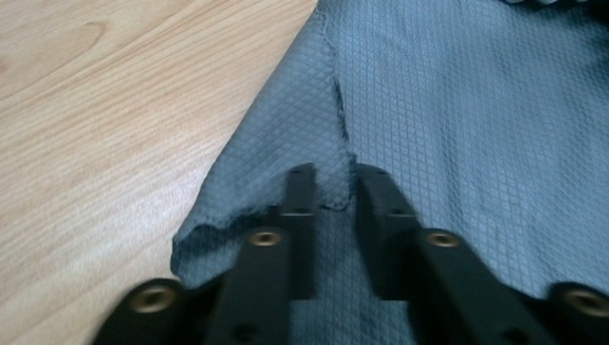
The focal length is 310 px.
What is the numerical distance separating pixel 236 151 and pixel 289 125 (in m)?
0.02

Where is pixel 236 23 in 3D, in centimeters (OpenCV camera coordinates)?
(-3.1, -6.8, 14.2)

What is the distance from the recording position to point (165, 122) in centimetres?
12.4

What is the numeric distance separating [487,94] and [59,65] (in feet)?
0.60

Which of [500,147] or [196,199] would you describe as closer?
[196,199]

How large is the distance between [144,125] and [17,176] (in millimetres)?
48

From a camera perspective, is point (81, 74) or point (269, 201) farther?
point (81, 74)

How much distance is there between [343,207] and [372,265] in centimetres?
2.3

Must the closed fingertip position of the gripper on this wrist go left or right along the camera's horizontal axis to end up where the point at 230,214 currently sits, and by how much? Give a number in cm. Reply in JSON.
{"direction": "left", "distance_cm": 3.2}

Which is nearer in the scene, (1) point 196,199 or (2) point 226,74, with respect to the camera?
(1) point 196,199

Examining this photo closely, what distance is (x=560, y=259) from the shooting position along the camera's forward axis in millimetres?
98

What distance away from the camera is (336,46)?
0.14 metres

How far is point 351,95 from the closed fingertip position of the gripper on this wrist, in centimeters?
4.4

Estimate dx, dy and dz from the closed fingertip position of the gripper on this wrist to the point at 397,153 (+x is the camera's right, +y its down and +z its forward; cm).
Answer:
(2.6, -1.5, 0.5)

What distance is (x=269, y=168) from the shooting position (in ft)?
0.33

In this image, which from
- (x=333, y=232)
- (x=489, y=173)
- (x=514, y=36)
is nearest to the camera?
(x=333, y=232)

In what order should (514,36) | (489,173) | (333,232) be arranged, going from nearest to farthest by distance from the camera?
1. (333,232)
2. (489,173)
3. (514,36)

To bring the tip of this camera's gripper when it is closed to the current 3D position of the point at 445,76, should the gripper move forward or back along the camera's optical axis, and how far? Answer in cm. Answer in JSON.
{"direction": "forward", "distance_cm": 2.2}

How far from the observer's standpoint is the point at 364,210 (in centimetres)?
8.6

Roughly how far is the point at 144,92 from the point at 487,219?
0.470ft

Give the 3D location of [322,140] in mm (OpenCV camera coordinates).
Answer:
(6, -11, 103)

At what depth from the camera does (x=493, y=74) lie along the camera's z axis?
0.451ft

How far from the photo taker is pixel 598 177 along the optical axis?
0.396ft

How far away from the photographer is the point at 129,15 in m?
0.14

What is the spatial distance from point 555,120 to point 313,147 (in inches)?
4.21

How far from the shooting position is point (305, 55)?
10.8 cm

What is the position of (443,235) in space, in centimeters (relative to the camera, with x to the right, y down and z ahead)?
(3.1, 1.4, 7.0)
